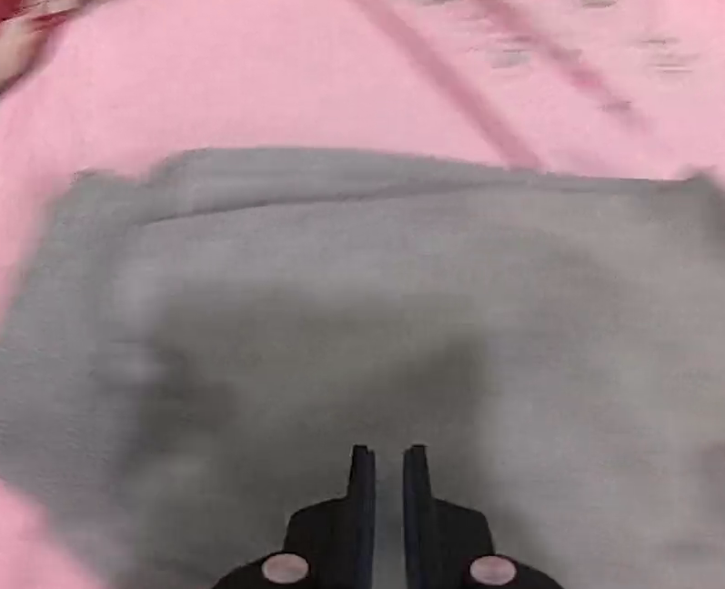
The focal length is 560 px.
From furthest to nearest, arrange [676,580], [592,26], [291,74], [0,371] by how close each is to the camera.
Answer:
[592,26] → [291,74] → [0,371] → [676,580]

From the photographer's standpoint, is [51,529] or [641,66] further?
[641,66]

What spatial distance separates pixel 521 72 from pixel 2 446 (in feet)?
1.02

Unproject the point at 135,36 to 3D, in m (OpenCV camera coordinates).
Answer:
(-0.122, -0.138, 0.259)

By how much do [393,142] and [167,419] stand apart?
16.1cm

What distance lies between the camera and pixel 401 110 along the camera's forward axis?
264 millimetres

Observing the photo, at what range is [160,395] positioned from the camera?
0.520ft

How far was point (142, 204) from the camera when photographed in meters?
0.19

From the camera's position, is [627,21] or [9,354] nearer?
[9,354]

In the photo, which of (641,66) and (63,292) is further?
(641,66)

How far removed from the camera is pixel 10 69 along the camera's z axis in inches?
8.70

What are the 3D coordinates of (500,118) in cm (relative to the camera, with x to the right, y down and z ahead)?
(7.1, -9.2, 27.5)

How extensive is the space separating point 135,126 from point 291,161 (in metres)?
0.08

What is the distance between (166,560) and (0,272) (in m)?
0.13

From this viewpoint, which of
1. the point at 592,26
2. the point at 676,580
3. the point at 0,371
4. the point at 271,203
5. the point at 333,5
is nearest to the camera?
the point at 676,580

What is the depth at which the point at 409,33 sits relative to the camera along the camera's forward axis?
0.30 meters

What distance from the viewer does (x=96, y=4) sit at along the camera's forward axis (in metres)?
0.26

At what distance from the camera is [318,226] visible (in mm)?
187

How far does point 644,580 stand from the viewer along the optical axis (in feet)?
0.42

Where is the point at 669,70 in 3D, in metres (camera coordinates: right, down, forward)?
(0.218, -0.164, 0.337)

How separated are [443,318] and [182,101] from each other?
162 mm

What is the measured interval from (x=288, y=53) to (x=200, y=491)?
21.9cm

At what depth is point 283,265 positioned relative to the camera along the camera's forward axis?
7.04 inches
